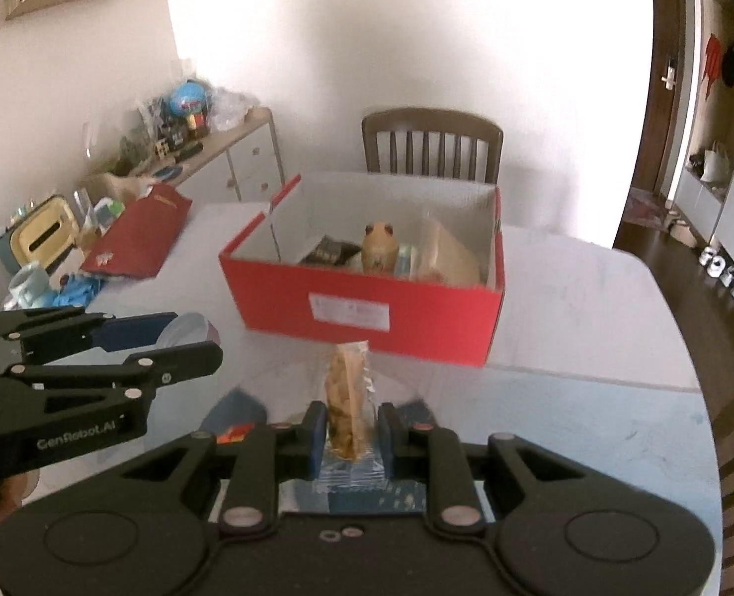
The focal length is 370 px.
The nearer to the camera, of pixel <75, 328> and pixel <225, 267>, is pixel <75, 328>.
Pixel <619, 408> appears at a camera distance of 30.3 cm.
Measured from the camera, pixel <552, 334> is 38.4 cm away.
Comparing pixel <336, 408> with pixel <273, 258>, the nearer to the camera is pixel <336, 408>.
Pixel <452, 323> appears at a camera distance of 32.3 cm.
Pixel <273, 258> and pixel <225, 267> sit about 10.4 cm from each other.
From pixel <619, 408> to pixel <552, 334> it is 11.7 cm.
